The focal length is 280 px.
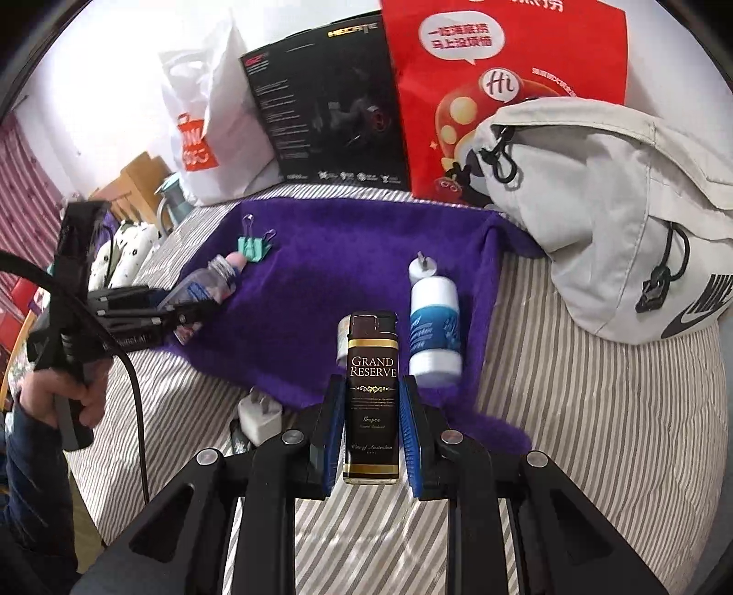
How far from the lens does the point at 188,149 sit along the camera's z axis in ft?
1.023

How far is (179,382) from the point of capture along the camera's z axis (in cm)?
23.9

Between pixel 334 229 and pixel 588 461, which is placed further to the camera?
pixel 334 229

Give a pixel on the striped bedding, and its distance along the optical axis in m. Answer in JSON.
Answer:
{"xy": [596, 412], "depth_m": 0.155}

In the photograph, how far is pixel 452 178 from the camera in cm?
27.4

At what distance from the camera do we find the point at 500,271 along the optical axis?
245 millimetres

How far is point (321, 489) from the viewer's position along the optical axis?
61 millimetres

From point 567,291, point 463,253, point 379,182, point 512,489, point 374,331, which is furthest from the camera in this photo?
point 379,182

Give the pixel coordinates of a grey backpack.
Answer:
[619, 220]

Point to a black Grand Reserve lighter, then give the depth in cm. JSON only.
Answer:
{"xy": [372, 398], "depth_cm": 11.1}

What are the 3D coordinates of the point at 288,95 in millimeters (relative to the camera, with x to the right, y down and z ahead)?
(-107, -276, 270)

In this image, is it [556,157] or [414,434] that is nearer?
[414,434]

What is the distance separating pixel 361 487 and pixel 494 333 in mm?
155

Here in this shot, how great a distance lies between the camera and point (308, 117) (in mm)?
294

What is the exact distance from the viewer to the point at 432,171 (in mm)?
280

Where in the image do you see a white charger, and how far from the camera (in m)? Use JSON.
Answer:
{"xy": [259, 414], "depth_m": 0.177}

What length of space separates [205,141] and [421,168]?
303 mm

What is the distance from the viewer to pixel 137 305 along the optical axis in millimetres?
195

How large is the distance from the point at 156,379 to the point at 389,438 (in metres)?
0.294

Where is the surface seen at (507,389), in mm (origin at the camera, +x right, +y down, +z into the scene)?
(100, 58, 186)

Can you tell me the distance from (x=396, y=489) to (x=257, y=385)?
4.72 inches
